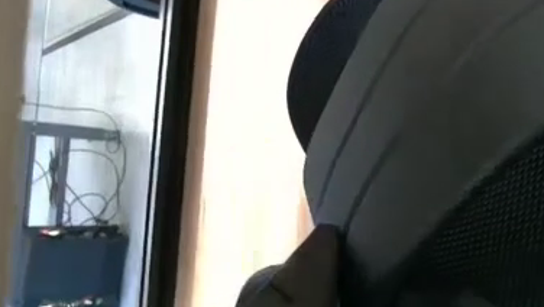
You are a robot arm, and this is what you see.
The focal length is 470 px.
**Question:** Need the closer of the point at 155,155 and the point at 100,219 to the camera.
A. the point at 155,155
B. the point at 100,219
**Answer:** A.

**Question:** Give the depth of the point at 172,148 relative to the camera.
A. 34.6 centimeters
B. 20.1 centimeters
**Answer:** A.

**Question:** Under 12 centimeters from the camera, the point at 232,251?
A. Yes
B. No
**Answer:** B.

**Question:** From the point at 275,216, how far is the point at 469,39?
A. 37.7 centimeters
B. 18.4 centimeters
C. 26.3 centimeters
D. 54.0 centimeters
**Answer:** B.

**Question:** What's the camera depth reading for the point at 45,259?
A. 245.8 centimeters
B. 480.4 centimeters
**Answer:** A.

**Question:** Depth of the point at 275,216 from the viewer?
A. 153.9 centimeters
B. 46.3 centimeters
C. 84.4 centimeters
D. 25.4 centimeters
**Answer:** D.

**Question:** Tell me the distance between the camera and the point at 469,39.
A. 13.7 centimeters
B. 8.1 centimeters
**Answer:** B.

